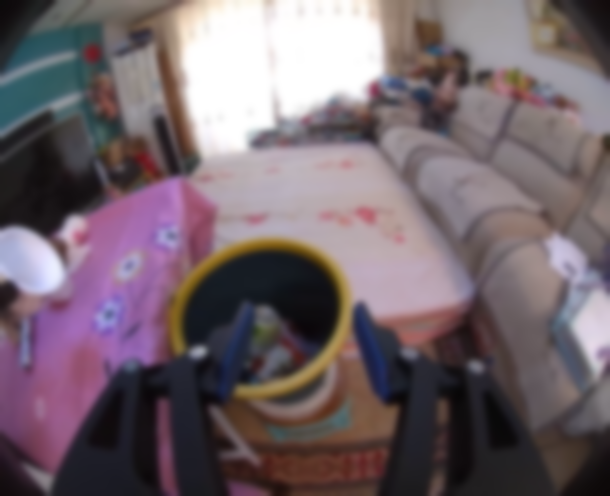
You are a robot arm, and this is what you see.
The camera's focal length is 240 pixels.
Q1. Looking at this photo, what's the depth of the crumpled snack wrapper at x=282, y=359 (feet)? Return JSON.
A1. {"result_ft": 1.2}

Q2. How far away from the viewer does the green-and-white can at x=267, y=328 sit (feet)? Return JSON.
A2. {"result_ft": 1.2}

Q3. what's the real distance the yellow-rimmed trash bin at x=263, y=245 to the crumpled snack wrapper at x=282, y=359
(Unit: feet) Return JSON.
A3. {"result_ft": 0.6}

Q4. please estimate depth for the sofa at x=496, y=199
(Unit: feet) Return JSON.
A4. {"result_ft": 2.4}

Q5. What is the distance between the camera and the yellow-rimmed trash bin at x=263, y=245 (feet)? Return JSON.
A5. {"result_ft": 1.2}

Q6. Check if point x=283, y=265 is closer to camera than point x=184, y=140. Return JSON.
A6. {"result": true}

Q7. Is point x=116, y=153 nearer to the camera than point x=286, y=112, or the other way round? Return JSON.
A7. {"result": "point x=116, y=153"}

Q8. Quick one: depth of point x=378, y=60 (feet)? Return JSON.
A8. {"result_ft": 6.2}

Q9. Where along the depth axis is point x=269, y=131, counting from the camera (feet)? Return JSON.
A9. {"result_ft": 7.5}

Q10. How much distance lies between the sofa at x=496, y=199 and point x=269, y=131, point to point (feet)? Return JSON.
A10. {"result_ft": 7.3}

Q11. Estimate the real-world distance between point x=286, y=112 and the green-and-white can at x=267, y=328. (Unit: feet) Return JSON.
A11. {"result_ft": 8.7}

